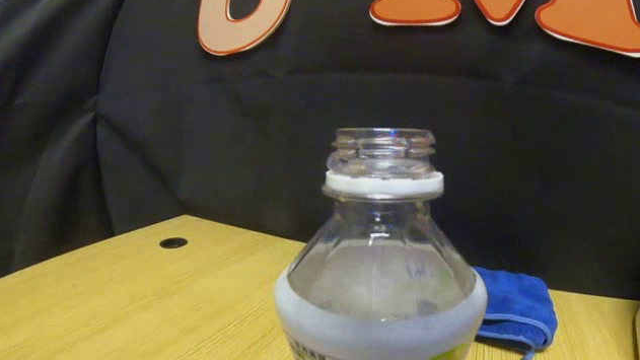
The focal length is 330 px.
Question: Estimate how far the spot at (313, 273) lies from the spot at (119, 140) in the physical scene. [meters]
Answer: Approximately 0.742m.

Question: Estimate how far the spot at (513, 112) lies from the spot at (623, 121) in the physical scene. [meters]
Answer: Approximately 0.131m.

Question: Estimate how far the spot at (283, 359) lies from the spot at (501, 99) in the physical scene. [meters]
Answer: Approximately 0.369m.

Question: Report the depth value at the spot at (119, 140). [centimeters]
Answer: Approximately 64.1cm.

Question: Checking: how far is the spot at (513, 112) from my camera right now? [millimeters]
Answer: Approximately 306mm.

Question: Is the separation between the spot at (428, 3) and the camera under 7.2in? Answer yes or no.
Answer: No.

